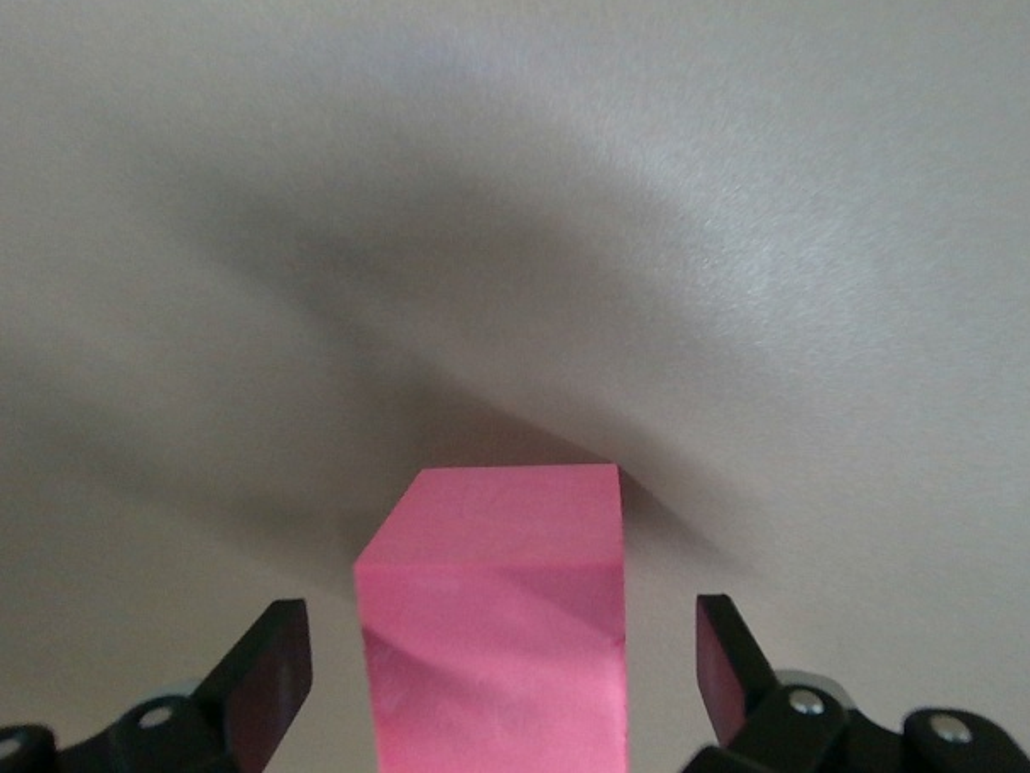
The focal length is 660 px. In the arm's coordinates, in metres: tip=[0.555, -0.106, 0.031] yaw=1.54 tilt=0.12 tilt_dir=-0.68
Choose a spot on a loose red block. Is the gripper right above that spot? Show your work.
Loose red block: at (497, 622)
Spot straight below the gripper: (504, 607)
Gap right in the image ≈ 0.002 m
Gap up in the image ≈ 0.011 m (measured in the arm's xy plane; from this camera angle, the point appears below the landing spot)
Image right, in the arm's axes = (cos(yaw), sin(yaw)) = (cos(1.54), sin(1.54)) = (0.031, 1.000)
Image up, in the arm's axes = (-sin(yaw), cos(yaw)) = (-1.000, 0.031)
Move = gap right * image right + gap up * image up = 0.002 * (0.031, 1.000) + 0.011 * (-1.000, 0.031) = (-0.011, 0.002) m
Goal = tip + move = (0.555, -0.106) + (-0.011, 0.002) = (0.544, -0.104) m
Length of the move = sqrt((-0.011)^2 + 0.002^2) = 0.011 m
Lined up (within 0.02 m)? 0.011 < 0.02, so yes
